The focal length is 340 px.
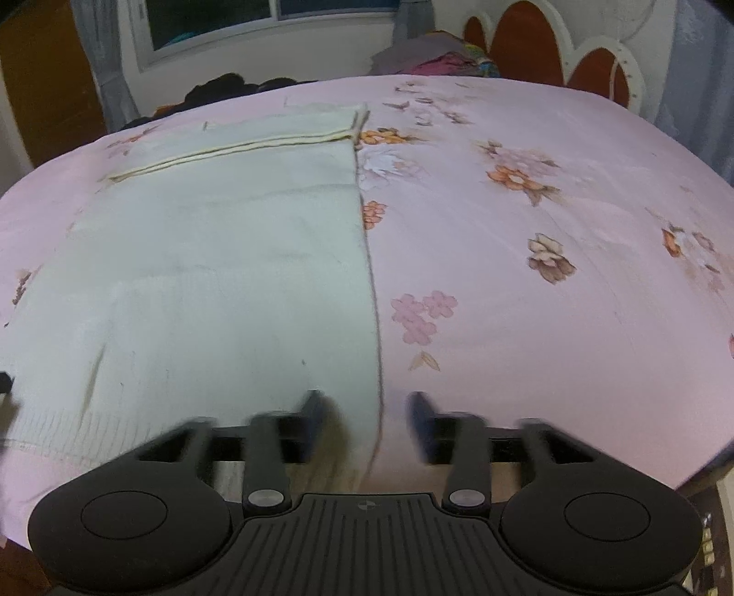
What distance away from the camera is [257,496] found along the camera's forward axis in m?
0.057

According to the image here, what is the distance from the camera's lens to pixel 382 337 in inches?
7.68

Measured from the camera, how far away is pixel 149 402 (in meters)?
0.164

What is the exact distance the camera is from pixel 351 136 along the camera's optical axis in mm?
385

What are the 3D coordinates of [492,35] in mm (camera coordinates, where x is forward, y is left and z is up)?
(1249, -657, 1468)

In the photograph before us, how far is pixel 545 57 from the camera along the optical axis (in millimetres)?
973

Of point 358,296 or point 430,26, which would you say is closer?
point 358,296

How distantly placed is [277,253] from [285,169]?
14.9 cm

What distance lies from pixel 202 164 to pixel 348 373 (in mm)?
361

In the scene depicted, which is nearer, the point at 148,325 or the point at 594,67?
the point at 148,325

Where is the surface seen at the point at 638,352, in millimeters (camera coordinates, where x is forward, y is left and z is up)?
(179, -185, -25)

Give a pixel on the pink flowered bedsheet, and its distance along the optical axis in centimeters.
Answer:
(527,256), 23.9 centimeters

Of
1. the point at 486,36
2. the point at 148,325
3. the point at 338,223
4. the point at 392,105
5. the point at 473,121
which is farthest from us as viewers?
the point at 486,36

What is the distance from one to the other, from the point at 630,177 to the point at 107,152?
910mm

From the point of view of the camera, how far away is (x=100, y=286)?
0.231 metres

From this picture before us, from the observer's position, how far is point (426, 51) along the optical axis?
1.289 meters

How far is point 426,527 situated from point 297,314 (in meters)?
0.168

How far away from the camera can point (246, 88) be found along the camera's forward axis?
1274 mm
